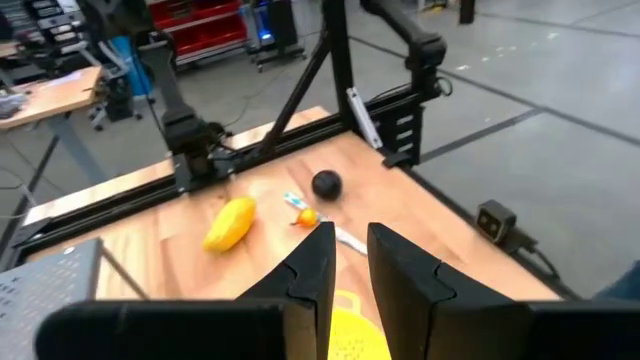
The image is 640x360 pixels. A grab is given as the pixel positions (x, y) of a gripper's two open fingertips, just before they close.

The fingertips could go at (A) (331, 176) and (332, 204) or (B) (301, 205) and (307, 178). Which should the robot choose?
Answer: A

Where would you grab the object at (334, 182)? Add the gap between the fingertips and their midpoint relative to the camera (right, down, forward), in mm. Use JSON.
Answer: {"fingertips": [[307, 188], [345, 194]], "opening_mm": 76, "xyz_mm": [7, 16, 603]}

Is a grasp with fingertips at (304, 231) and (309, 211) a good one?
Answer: Yes

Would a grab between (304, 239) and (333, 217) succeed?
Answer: No

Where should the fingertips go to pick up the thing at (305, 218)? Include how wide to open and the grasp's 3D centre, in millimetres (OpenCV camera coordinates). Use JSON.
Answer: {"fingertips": [[291, 229], [324, 213]], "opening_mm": 64, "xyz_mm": [-25, 67, 566]}

